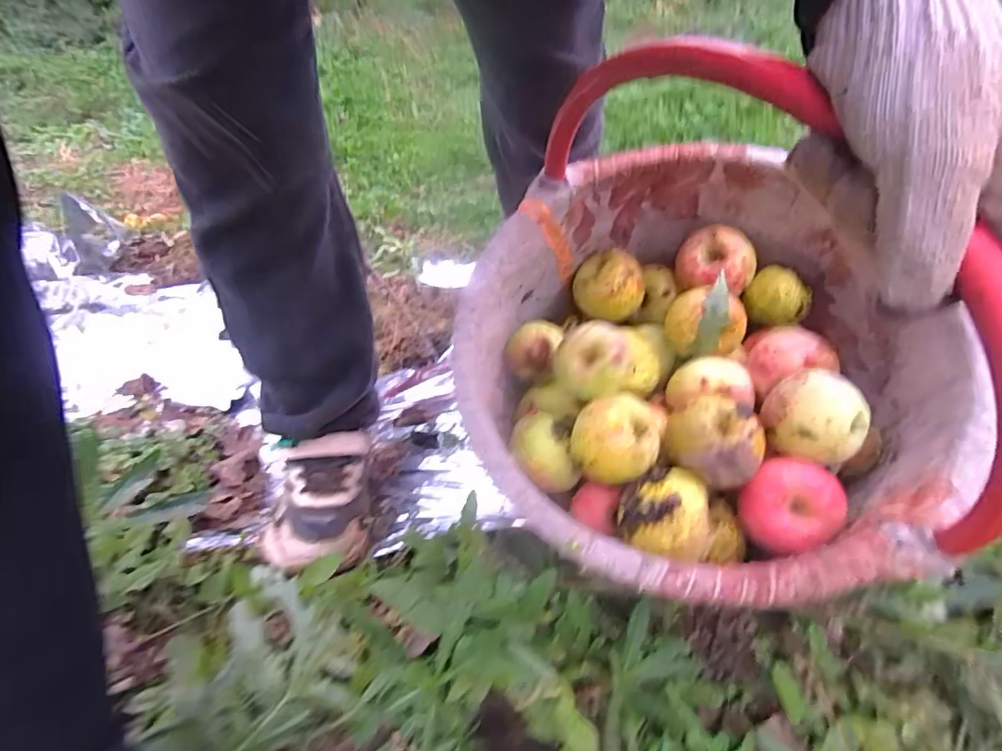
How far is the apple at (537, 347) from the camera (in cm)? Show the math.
Edge pixels: (542, 319), (519, 379)
True size ~ 6.2 cm
Size in the image = sqrt((542 - 519)**2 + (379 - 319)**2) = 64 px
Focal length ~ 530 px
Distance = focal length * true size / size in the image = 530 * 6.2 / 64 = 51.3 cm
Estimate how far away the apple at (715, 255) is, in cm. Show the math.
Edge pixels: (674, 259), (757, 259)
True size ~ 8.1 cm
Size in the image = 757 - 674 = 83 px
Distance = focal length * true size / size in the image = 530 * 8.1 / 83 = 51.7 cm
